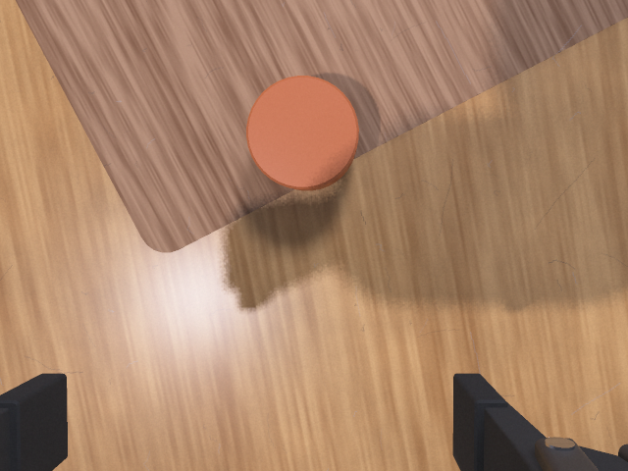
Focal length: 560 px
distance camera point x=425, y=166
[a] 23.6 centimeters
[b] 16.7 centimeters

[a] 23.6 centimeters

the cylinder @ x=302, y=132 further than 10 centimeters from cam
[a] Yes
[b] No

[a] Yes

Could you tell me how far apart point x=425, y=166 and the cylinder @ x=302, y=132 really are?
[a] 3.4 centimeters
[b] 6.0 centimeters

[b] 6.0 centimeters

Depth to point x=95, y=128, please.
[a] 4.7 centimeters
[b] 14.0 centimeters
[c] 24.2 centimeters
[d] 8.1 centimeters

[c] 24.2 centimeters

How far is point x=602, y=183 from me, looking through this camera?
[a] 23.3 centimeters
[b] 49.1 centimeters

[a] 23.3 centimeters

